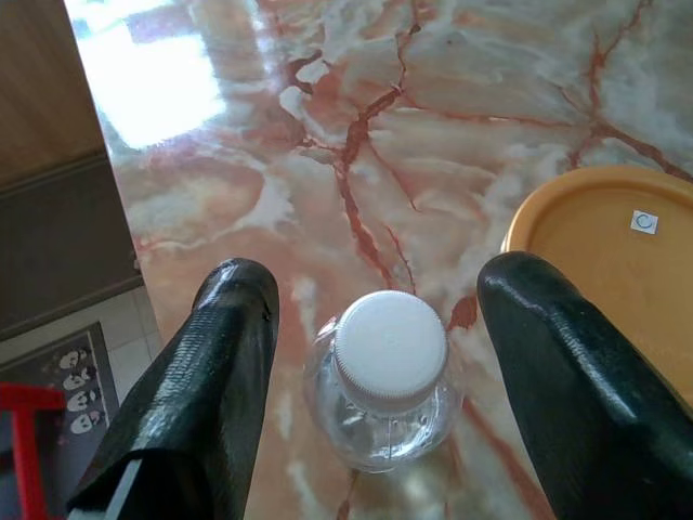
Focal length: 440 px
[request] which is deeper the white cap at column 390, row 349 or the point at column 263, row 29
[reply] The point at column 263, row 29.
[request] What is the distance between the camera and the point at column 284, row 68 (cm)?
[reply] 37.6 centimetres.
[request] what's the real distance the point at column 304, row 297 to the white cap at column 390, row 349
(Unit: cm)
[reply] 16.4 centimetres.
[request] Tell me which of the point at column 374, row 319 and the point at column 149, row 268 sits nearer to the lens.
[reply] The point at column 374, row 319.
